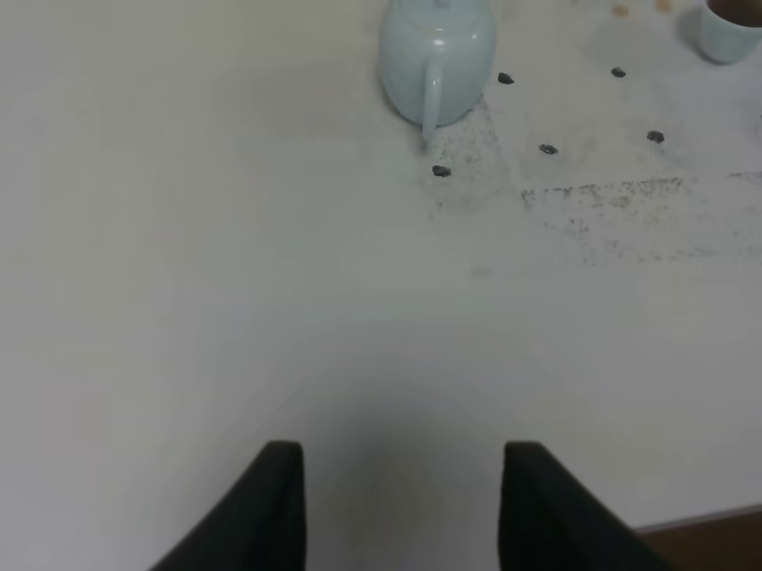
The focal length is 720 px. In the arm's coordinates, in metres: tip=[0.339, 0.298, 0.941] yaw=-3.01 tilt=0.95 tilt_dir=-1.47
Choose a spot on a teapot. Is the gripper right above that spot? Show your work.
Teapot: pixel (437, 55)
Going straight down, the gripper lands: below the picture
Error right in the picture ~ 0.033 m
Error up in the picture ~ 0.279 m
Picture right, in the arm's axes = (cos(yaw), sin(yaw)) = (cos(-3.01), sin(-3.01)) = (-0.991, -0.131)
Picture up, in the arm's axes = (-sin(yaw), cos(yaw)) = (0.131, -0.991)
Move = error right * picture right + error up * picture up = 0.033 * (-0.991, -0.131) + 0.279 * (0.131, -0.991) = (0.004, -0.281) m
New position = tip + move = (0.339, 0.298) + (0.004, -0.281) = (0.343, 0.017) m
Distance to move = sqrt(0.004**2 + (-0.281)**2) = 0.281 m
Lined up (within 0.02 m)? 0.281 >= 0.02, so no
